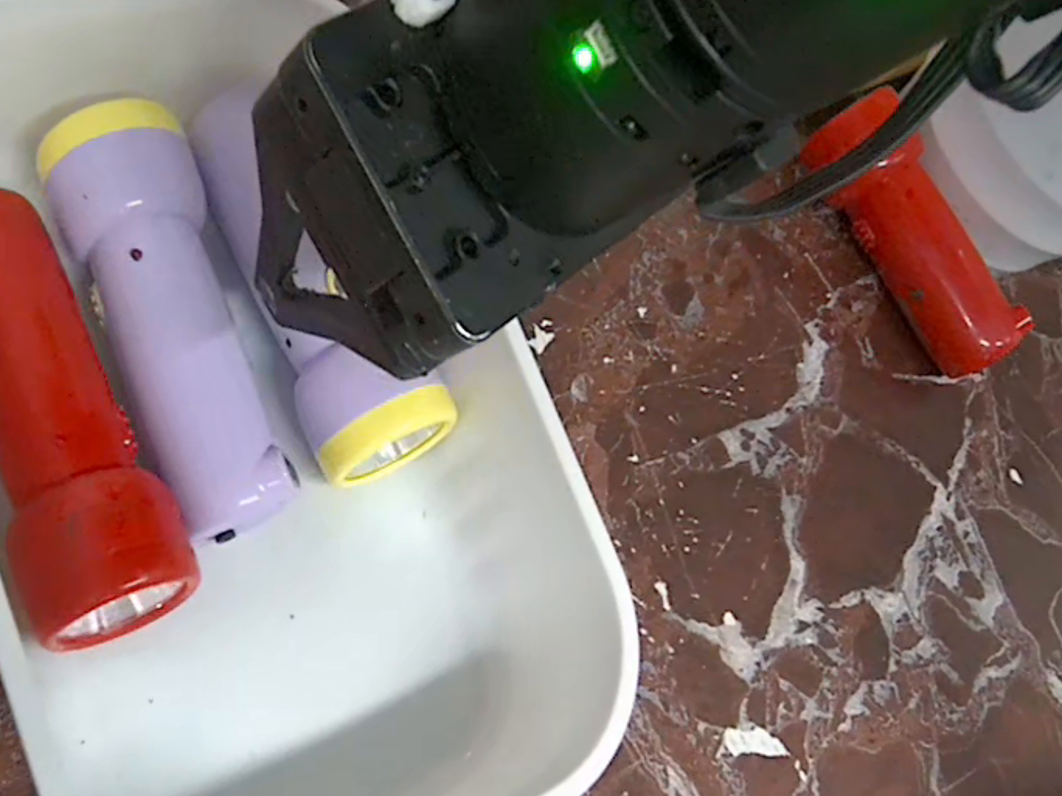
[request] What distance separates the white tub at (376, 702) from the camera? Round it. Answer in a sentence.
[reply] The depth of the white tub at (376, 702) is 32cm.
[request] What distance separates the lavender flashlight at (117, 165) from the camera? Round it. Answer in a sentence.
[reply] The depth of the lavender flashlight at (117, 165) is 30cm.
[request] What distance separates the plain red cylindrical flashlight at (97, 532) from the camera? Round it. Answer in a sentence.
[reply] The depth of the plain red cylindrical flashlight at (97, 532) is 27cm.
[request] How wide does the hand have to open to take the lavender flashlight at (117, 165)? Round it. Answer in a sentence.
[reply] Side to side, the width of the lavender flashlight at (117, 165) is about 3cm.
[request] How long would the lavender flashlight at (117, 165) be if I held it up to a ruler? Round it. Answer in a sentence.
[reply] Measured along its longest side, the lavender flashlight at (117, 165) is about 12cm.
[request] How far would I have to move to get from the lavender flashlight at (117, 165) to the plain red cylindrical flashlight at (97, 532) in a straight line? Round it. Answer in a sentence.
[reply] A string stretched from the lavender flashlight at (117, 165) to the plain red cylindrical flashlight at (97, 532) would measure 10cm.
